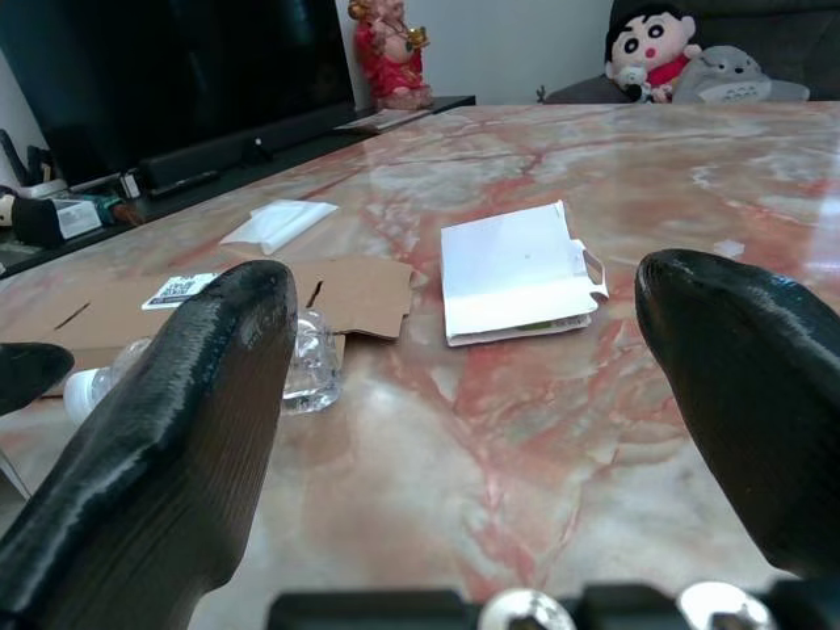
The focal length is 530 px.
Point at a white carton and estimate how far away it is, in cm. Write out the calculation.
Pixel: (517, 281)
Edges: (444, 290), (597, 259)
Size in the image = √((597 − 444)² + (290 − 259)²) = 156 px
Physical size ≈ 10.6 cm
Depth = focal length × physical size ÷ size in the image = 530 × 10.6 ÷ 156 = 36.0 cm
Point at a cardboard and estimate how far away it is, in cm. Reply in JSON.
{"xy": [92, 318], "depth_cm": 39.3}
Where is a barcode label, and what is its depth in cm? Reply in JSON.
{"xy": [179, 288], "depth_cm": 42.1}
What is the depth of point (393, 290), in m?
0.374
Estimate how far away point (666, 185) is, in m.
0.497
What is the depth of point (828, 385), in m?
0.059
